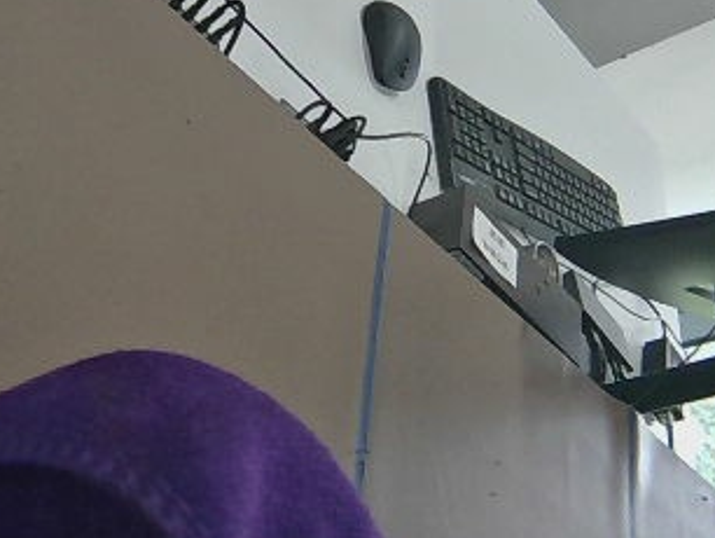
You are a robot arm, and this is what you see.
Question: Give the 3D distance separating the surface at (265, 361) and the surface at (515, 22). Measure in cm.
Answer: around 92.5 cm

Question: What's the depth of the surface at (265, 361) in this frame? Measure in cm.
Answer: around 72.5 cm

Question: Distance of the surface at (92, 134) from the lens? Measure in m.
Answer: around 0.652 m

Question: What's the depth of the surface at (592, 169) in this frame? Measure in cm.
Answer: around 156.4 cm

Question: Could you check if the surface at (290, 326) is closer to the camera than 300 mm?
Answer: no

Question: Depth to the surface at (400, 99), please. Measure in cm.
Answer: around 117.1 cm

